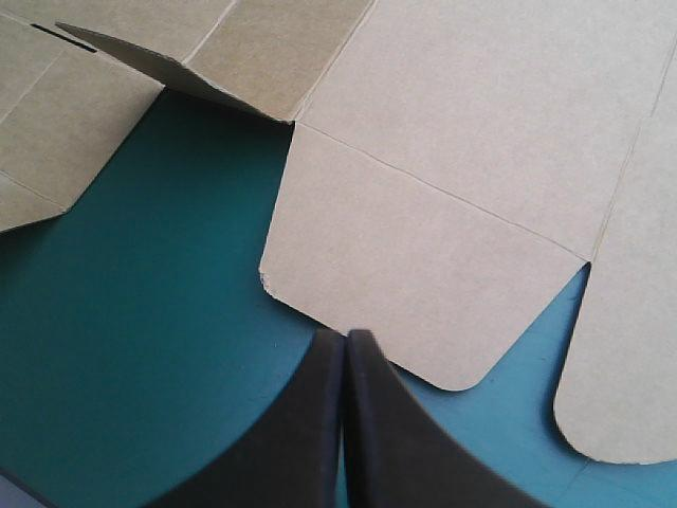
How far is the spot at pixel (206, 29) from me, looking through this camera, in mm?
358 mm
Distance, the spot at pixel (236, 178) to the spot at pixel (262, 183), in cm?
1.7 cm
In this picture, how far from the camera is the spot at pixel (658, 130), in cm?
31.1 cm
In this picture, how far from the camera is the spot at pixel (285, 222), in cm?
29.9 cm
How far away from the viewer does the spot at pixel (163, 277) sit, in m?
0.292 m
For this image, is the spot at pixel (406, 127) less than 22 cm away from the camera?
No
